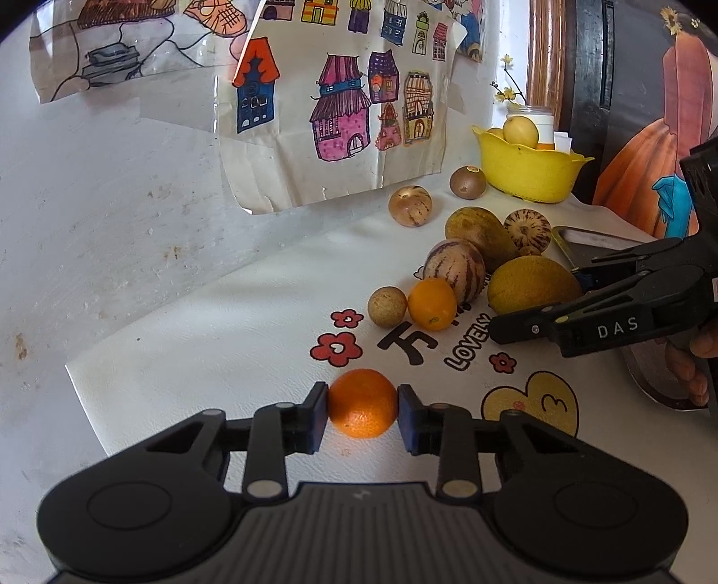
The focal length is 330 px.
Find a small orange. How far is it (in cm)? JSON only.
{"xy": [362, 402], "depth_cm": 13.7}
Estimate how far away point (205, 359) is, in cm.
18.9
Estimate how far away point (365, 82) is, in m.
0.29
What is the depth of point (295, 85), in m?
0.23
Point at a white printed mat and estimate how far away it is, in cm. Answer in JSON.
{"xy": [216, 359], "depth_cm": 19.0}
